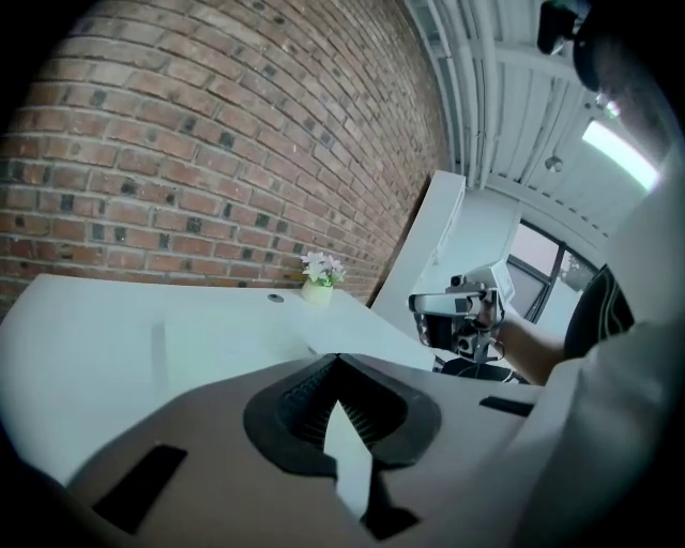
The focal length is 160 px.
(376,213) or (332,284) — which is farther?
(376,213)

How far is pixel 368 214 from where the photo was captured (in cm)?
85.6

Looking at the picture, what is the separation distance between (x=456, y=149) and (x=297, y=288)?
7.437ft

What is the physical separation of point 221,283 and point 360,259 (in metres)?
0.76

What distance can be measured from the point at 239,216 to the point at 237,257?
0.418 feet

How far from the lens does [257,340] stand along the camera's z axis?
33.2cm

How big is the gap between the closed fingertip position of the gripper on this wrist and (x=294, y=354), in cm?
29.7

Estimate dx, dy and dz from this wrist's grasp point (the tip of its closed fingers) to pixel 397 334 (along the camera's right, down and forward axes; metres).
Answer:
(0.251, 0.221, 0.577)

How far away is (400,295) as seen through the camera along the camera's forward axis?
4.161 ft

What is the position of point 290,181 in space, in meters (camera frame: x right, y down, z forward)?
(-0.161, -0.301, 0.469)

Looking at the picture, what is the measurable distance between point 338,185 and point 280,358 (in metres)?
0.64

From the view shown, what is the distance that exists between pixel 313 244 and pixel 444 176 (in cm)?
127.5

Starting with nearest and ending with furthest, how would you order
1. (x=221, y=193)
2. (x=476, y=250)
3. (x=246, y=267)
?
(x=221, y=193) < (x=246, y=267) < (x=476, y=250)

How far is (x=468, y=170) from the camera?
1.55 m

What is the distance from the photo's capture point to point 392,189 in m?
0.91

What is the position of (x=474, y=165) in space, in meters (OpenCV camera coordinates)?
(1.578, -1.284, 1.359)

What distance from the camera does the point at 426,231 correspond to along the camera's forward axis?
46.22 inches

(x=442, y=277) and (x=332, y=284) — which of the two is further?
(x=442, y=277)

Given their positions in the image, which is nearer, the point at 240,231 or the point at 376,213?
the point at 240,231

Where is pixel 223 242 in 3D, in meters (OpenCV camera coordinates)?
(-0.341, -0.092, 0.405)

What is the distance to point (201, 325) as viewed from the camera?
278 mm

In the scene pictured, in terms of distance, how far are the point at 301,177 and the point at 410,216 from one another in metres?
1.11

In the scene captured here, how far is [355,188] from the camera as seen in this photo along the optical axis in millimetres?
692

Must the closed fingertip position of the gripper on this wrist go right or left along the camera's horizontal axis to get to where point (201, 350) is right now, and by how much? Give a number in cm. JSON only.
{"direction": "left", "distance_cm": 27.1}

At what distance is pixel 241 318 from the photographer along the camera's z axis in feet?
1.21

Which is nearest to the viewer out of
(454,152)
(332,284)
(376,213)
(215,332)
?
(215,332)

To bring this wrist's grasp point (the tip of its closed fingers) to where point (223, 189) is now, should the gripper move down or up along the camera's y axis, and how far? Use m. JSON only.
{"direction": "up", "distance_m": 0.275}
